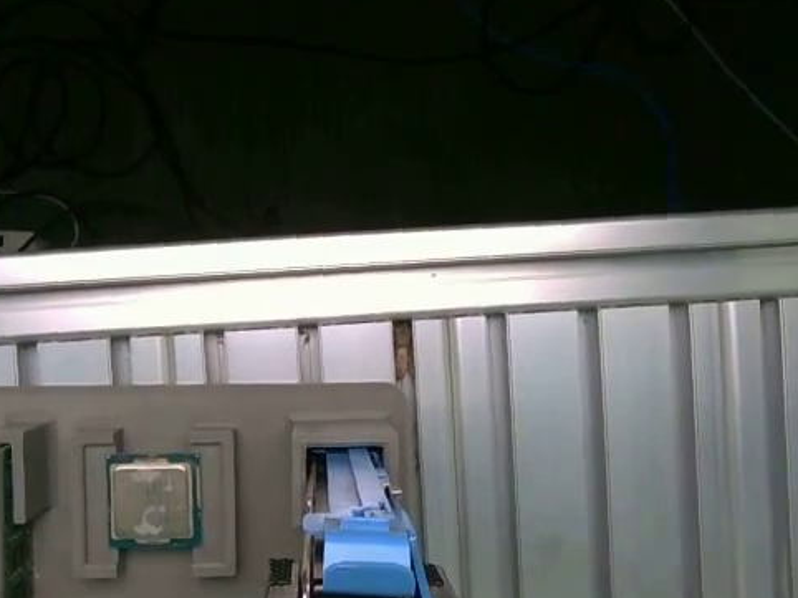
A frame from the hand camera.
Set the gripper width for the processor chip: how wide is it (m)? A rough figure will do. Measured across, the processor chip comes to 0.04 m.
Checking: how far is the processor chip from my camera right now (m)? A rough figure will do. Along the camera's viewing axis, the processor chip is 0.26 m out.
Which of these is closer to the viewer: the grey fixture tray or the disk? For the grey fixture tray versus the disk, closer to the camera is the disk.
